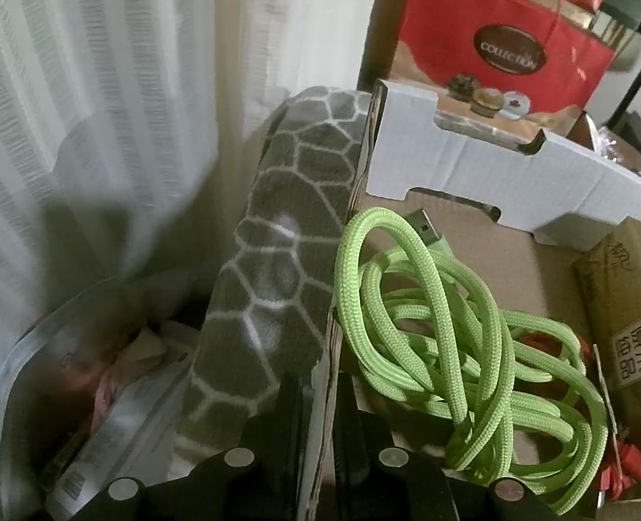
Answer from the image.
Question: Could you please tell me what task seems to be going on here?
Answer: Possibly picking up or sorting items

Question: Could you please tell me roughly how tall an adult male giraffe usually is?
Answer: About 5 to 5.5 metres

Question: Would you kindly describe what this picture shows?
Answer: A coiled green braided cable lies among boxes beside a grey patterned fabric surface, with a pale curtain and an open bag of items to the left and dark gripper parts along the bottom edge.

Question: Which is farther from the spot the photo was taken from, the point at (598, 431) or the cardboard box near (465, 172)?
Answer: the cardboard box near (465, 172)

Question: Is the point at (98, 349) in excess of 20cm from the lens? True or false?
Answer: true

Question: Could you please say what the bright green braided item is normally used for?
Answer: It is a USB cable, normally used to charge devices or transfer data.

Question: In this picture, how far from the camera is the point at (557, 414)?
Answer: ~9.8cm

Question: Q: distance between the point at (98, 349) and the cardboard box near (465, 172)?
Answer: ~40.5cm

